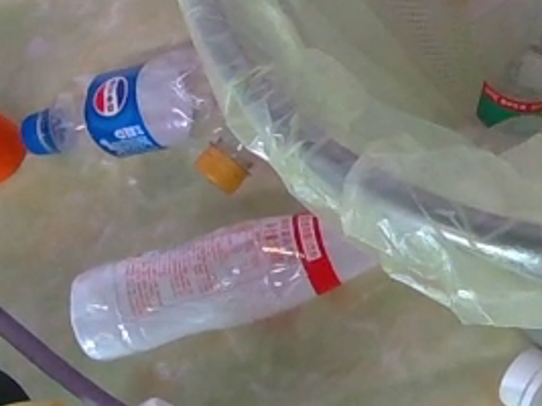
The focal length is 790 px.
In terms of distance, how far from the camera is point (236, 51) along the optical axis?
7.55 inches

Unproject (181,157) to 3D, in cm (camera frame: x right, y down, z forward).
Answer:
(-5.9, -3.2, 54.7)

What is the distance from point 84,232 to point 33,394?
105 mm

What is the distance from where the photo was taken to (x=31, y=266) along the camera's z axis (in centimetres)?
56.3

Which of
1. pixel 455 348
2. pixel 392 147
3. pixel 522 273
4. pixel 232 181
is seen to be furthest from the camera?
pixel 232 181

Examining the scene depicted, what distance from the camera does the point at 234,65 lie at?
190mm

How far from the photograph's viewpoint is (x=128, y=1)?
0.623 metres

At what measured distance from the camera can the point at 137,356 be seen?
50.5cm

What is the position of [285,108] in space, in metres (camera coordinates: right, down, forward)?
(0.003, -0.022, 0.180)

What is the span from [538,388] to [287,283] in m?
0.142

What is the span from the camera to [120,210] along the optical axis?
0.551 metres

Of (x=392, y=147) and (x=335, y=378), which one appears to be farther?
(x=335, y=378)

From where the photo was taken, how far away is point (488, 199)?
15.5 centimetres

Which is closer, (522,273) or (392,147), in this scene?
(522,273)

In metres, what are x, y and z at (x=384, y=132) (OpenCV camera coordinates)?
(0.027, -0.017, 0.186)

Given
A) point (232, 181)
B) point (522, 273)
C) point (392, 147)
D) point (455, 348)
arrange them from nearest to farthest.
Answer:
1. point (522, 273)
2. point (392, 147)
3. point (455, 348)
4. point (232, 181)

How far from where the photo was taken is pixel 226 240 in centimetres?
44.3

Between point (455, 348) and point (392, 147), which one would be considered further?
point (455, 348)

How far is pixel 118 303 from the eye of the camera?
0.449 metres

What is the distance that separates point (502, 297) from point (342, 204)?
0.127ft

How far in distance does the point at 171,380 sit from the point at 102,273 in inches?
3.11
